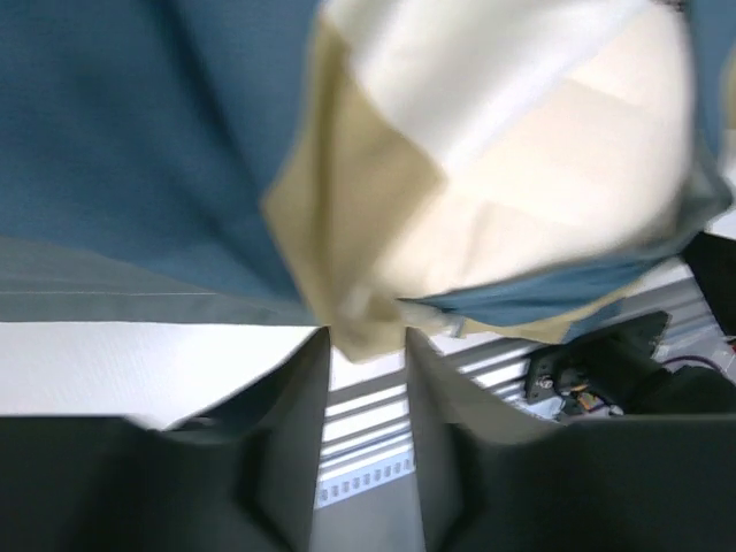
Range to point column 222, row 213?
21.8 centimetres

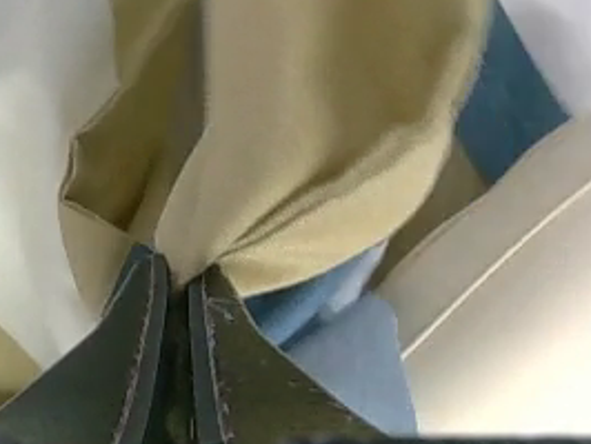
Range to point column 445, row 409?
31.2 centimetres

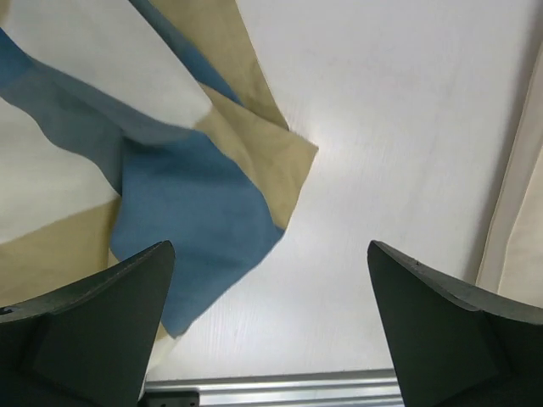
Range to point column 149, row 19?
29.7 centimetres

